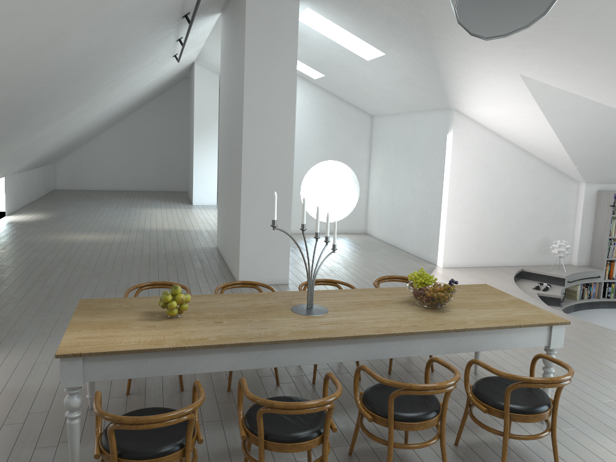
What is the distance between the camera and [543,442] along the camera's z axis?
12.0ft

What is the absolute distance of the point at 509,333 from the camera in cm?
369

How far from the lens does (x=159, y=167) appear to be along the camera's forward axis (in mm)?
19313

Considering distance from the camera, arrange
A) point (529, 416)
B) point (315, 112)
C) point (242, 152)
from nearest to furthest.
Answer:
point (529, 416), point (242, 152), point (315, 112)

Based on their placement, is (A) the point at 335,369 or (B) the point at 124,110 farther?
(B) the point at 124,110

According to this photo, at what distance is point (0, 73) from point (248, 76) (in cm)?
318

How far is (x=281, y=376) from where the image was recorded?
4.52 m

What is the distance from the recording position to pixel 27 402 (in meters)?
3.91

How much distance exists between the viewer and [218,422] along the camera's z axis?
3.75m

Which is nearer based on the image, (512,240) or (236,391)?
(236,391)

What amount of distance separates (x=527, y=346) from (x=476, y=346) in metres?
0.42

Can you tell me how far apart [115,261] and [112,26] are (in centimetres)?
417

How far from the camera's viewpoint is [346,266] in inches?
342

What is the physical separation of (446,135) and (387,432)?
19.9ft

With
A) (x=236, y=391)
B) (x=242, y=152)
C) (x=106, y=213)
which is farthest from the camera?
(x=106, y=213)

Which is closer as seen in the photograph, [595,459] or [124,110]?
[595,459]

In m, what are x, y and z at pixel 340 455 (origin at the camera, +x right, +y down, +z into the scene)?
(0.21, 1.54, 3.41)

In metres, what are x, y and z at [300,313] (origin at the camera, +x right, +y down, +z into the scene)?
(-0.05, 0.68, 3.69)

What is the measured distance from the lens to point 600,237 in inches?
368

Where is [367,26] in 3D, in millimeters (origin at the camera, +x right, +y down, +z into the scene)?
(767, -2420, 6833)

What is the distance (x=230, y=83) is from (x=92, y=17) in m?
3.67

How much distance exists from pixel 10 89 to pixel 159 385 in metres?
3.14

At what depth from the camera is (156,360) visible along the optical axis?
9.96 feet
